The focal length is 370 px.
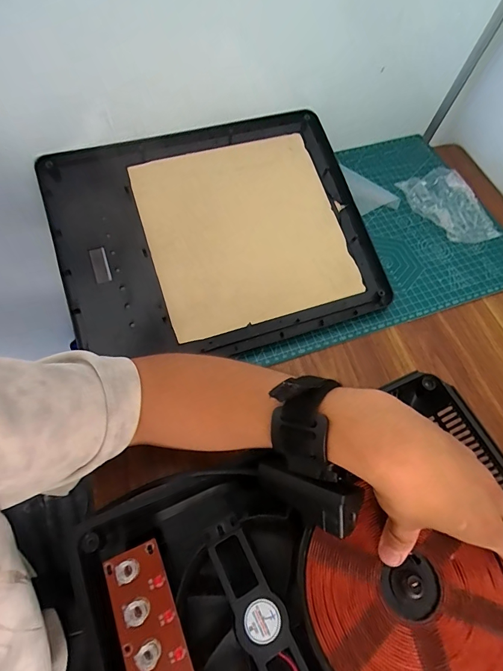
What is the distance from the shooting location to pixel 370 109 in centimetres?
57.1

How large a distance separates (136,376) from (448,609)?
0.928 ft

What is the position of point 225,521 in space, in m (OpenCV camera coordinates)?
(-0.020, 0.145, 0.291)

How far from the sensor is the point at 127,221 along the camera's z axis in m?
0.429

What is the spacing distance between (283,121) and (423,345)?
1.094 ft

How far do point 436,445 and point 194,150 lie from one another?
434mm

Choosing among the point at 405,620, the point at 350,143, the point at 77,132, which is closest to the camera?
the point at 405,620

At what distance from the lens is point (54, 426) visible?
0.244 m

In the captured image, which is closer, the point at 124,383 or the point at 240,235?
the point at 124,383

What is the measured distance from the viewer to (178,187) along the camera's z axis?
450 millimetres

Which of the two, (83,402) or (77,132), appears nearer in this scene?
(83,402)

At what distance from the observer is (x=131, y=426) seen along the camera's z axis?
11.52 inches

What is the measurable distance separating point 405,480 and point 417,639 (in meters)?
0.143

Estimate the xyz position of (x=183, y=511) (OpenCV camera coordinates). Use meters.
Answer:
(-0.056, 0.146, 0.310)

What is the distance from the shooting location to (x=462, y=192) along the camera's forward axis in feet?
1.614

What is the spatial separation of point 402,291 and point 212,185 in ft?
0.865

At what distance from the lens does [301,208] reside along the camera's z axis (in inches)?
17.77

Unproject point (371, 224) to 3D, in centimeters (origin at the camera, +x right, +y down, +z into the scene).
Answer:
(16.2, -14.9, 50.3)

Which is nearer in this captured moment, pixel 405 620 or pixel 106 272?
pixel 405 620

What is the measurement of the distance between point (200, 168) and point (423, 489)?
1.368ft

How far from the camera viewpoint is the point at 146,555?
0.274m

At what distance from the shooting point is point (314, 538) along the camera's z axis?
0.278m

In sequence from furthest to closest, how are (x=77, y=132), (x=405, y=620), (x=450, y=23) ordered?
1. (x=450, y=23)
2. (x=77, y=132)
3. (x=405, y=620)
